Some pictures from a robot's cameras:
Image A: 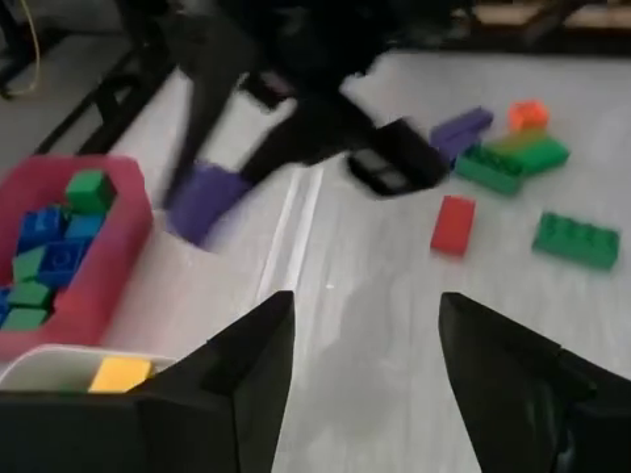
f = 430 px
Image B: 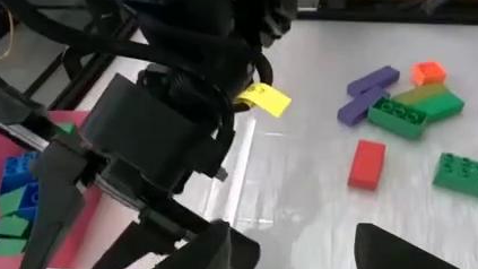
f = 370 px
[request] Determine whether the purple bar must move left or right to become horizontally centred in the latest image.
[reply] Left
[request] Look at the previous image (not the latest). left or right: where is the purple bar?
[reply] Left
